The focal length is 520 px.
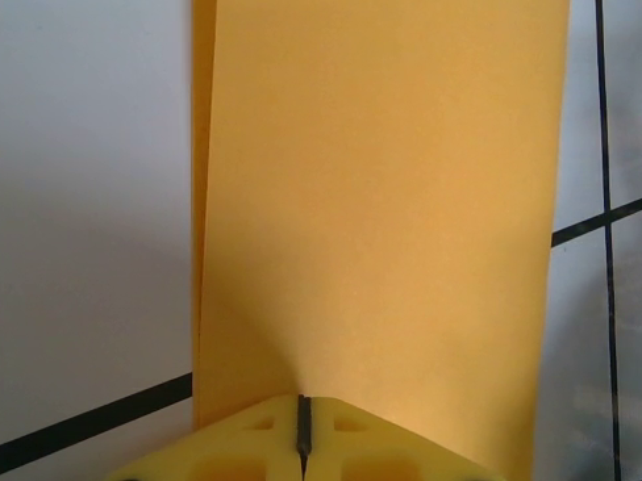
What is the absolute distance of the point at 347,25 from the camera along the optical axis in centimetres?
9.6

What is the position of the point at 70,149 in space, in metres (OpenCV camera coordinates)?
(-0.035, -0.013, 0.070)

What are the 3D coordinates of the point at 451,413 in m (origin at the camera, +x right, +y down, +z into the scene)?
(0.030, 0.040, 0.123)

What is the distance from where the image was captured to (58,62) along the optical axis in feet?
0.223

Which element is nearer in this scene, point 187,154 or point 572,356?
point 187,154

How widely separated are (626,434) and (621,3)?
0.455ft

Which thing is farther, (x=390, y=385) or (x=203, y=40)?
(x=390, y=385)

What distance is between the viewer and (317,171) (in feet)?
0.311

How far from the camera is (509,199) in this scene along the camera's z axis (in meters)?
0.130

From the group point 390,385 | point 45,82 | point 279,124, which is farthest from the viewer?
point 390,385

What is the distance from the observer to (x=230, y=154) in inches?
3.32

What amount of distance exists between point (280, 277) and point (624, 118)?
130 millimetres

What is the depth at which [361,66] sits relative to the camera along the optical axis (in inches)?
3.89

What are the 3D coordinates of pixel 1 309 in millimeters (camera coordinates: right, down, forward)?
(-42, 9, 66)

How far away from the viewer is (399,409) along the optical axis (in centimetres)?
11.3

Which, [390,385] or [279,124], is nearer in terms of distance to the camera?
[279,124]

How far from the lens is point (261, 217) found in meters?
0.089

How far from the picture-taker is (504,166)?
0.419ft

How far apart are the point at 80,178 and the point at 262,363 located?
0.043 meters

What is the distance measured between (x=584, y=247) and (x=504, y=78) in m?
0.060

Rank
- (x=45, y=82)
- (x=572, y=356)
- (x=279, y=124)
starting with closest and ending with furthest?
(x=45, y=82)
(x=279, y=124)
(x=572, y=356)
